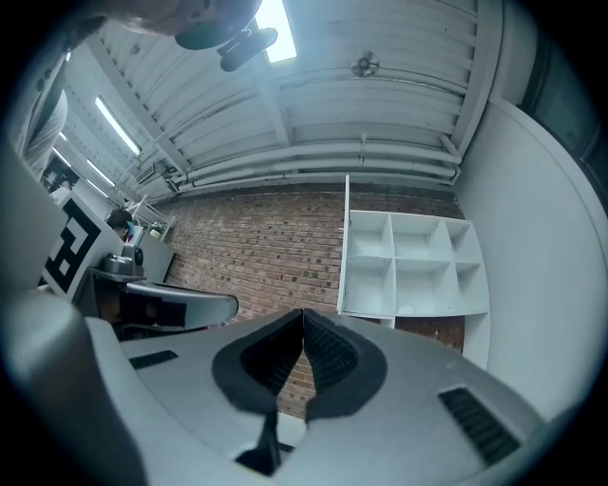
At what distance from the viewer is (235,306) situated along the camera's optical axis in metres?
0.136

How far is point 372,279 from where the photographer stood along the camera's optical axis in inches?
35.79

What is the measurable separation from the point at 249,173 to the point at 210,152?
0.939m

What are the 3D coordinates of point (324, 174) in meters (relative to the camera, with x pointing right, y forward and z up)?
(0.215, 1.381, 0.682)

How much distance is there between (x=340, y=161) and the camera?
122.0 centimetres

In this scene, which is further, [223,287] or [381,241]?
[223,287]

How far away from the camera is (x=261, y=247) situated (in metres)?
1.310

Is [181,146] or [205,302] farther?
[181,146]

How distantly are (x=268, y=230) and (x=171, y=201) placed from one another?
267.1 cm

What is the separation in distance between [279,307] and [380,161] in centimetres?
151.0

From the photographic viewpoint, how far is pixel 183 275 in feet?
4.509

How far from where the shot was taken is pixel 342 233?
1205 mm

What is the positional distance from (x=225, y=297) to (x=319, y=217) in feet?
4.102

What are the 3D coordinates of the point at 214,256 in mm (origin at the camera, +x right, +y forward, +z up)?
(-954, 1389, -172)

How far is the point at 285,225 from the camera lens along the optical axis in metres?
1.368

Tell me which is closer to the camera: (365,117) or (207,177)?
(365,117)

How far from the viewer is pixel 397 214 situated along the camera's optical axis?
0.839 m

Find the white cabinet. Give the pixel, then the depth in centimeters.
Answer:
(413, 267), 79.7 centimeters
